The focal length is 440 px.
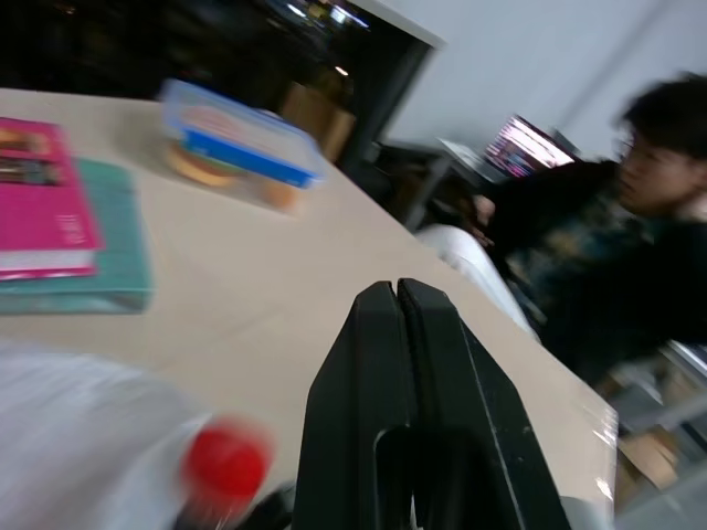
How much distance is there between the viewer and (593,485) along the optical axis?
476mm

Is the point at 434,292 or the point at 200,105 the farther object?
the point at 200,105

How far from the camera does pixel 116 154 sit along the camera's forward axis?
0.486 m

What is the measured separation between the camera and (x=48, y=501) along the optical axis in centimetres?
19.9

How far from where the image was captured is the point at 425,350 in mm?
68

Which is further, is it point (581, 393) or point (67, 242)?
point (581, 393)

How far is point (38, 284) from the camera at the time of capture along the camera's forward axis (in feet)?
0.975

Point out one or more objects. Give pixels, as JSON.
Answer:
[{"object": "seated person", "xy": [597, 254]}]

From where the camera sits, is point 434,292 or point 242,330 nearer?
point 434,292

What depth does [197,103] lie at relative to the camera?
523mm

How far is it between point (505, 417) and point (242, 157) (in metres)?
0.487

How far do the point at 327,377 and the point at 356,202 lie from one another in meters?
0.698

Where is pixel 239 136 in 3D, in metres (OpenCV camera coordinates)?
(-0.136, -0.153, 0.515)

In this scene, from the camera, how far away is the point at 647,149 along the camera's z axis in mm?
1000

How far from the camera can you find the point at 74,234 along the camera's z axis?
301 millimetres

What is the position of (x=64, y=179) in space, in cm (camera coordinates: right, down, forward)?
(-22.4, -6.7, 33.4)

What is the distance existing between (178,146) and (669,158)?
1.021 metres
